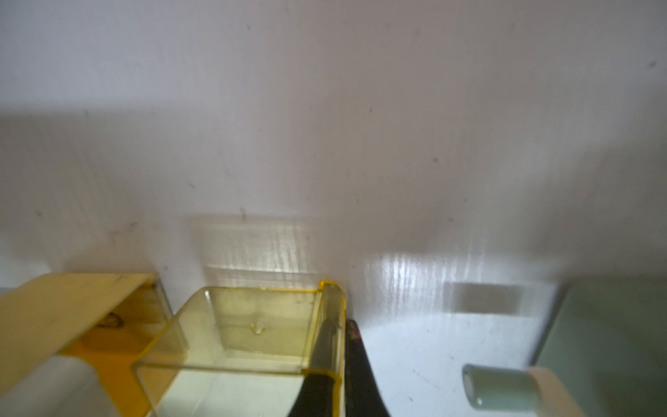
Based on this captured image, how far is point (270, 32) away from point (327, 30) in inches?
0.60

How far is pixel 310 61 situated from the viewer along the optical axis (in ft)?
0.21

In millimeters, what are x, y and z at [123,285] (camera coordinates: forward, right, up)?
(86, -79, -27)

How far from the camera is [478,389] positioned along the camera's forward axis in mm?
72

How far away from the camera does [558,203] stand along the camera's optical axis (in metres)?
0.08

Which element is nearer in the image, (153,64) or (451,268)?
(153,64)

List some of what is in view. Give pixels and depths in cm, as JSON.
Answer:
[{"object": "green sharpener", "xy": [610, 335], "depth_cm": 7.2}]

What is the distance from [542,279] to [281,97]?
0.11 meters

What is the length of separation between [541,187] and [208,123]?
0.11 meters

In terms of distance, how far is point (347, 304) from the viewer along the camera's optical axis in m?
0.10

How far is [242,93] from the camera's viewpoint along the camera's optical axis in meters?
0.07

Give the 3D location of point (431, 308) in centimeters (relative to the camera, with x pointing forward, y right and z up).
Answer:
(9.4, 3.9, -3.8)

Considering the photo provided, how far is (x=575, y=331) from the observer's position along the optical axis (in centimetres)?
8.2

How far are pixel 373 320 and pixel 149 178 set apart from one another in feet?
0.32

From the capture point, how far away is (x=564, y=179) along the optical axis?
0.238 ft

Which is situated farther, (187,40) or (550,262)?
(550,262)

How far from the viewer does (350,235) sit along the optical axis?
8.4 centimetres
